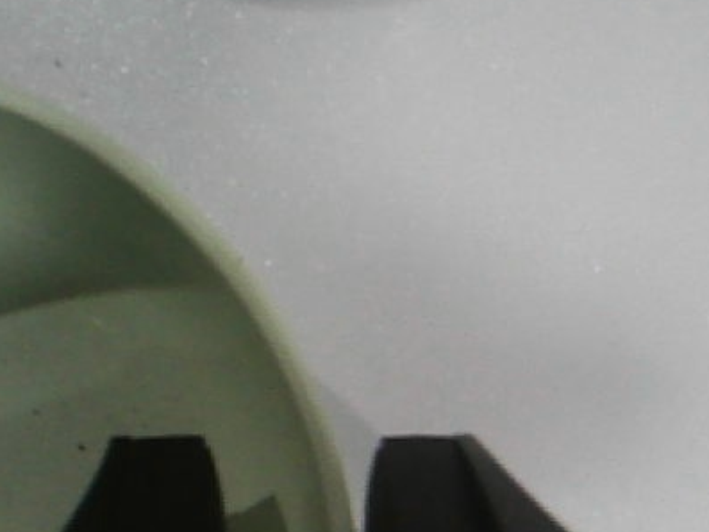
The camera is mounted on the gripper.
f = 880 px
Between point 152,502 and point 220,18, which is nearer the lens? Reply in plain English. Of point 220,18 and point 152,502, the one in front from the camera's view is point 152,502.
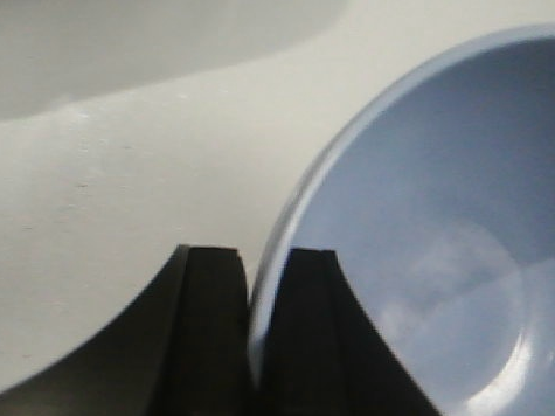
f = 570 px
Between point 309,28 and point 436,327, which is nearer the lens? Reply in plain English. Of point 436,327 and point 309,28, the one in front from the camera's view is point 436,327.
